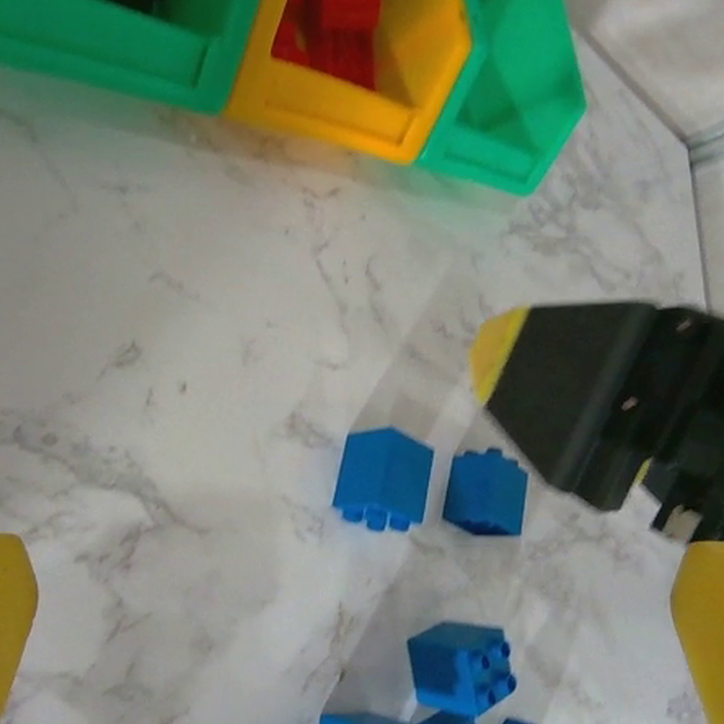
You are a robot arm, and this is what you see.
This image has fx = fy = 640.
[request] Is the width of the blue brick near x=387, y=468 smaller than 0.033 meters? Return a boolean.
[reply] false
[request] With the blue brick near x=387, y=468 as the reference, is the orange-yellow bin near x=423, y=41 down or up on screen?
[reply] up
